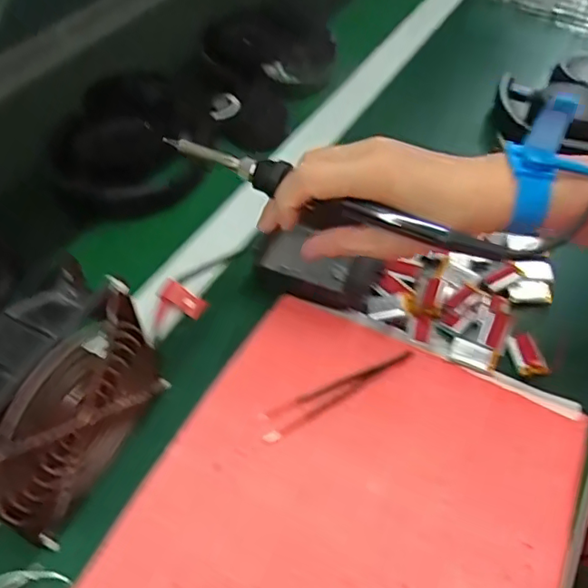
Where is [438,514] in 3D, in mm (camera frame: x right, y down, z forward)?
(85, 129, 328)

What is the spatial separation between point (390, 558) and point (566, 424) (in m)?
0.148

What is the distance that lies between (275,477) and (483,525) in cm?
12.4

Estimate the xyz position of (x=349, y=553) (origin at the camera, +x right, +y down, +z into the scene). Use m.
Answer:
(0.031, 0.146, 0.314)

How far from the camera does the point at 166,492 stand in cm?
33.4

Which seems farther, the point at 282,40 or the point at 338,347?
the point at 282,40

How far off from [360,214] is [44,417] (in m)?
0.198

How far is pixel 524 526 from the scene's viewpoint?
12.74 inches

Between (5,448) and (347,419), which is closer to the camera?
(5,448)

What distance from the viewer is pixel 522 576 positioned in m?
0.306

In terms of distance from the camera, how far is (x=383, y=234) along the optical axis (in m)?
0.328

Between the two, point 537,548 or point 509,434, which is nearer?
point 537,548

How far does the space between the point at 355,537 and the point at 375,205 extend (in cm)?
19.0

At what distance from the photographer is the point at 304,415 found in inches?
14.30

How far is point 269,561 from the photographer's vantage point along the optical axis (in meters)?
0.311

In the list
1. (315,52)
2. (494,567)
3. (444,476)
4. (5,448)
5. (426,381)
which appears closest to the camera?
(5,448)

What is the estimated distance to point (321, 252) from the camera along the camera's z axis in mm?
352

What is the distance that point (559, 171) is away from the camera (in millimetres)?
321

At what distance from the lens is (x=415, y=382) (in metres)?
0.379

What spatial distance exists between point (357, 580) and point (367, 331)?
0.166 meters

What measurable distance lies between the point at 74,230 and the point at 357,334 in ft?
0.925

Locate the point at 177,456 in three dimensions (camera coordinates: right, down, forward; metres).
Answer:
(-0.072, 0.101, 0.347)

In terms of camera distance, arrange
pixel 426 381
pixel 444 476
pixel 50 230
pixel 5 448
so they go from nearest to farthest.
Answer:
pixel 5 448 < pixel 444 476 < pixel 426 381 < pixel 50 230
